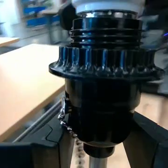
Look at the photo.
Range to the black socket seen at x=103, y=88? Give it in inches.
3 inches

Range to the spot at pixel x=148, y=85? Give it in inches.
23 inches

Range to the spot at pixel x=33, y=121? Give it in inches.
20 inches

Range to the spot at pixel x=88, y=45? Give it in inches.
3 inches

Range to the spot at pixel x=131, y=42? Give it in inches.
3 inches

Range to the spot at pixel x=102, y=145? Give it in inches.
3 inches

